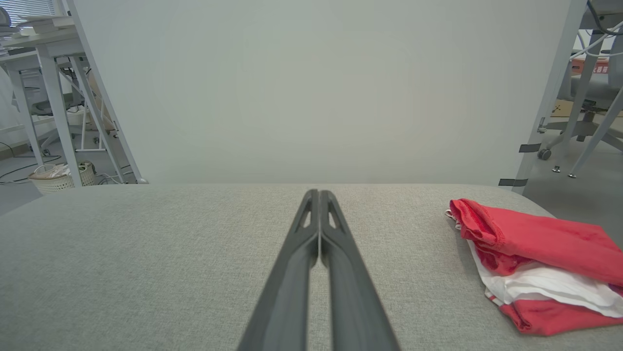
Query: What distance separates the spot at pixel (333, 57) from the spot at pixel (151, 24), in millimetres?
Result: 502 millimetres
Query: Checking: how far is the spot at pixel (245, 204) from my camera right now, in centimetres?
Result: 43.1 centimetres
